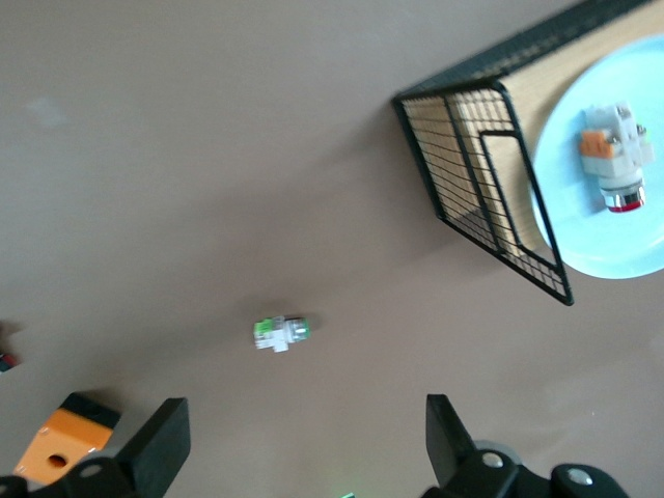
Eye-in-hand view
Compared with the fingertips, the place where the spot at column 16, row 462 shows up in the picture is lower.
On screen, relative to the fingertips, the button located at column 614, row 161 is higher.
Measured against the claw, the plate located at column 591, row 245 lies right.
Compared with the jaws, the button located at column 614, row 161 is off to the right.
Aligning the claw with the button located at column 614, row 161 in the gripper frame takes 211 mm to the right and 117 mm up.
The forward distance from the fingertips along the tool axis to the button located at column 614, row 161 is 133 mm.
